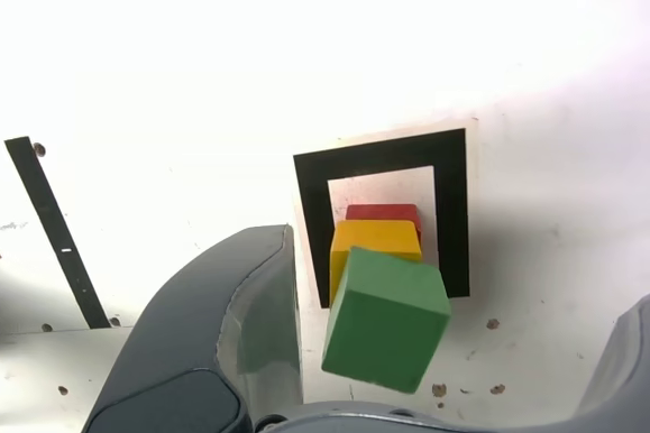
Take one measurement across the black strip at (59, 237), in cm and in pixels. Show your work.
Real size ≈ 14.9 cm
Opposite edges: (16, 139), (99, 327)
Size in pixels = sqrt((99 - 16)^2 + (327 - 139)^2) = 206 px
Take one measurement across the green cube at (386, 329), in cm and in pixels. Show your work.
Real size ≈ 5.3 cm
Opposite edges: (372, 382), (404, 261)
Size in pixels = sqrt((404 - 372)^2 + (382 - 261)^2) = 125 px
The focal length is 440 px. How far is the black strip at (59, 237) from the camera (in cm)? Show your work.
Distance from the camera = focal length * real size / size in pixels = 440 * 14.9 / 206 = 31.8 cm
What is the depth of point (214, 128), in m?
0.263
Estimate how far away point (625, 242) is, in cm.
25.3
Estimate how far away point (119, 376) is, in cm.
7.8
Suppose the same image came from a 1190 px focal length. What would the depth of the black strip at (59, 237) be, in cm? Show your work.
Distance from the camera = focal length * real size / size in pixels = 1190 * 14.9 / 206 = 86.1 cm
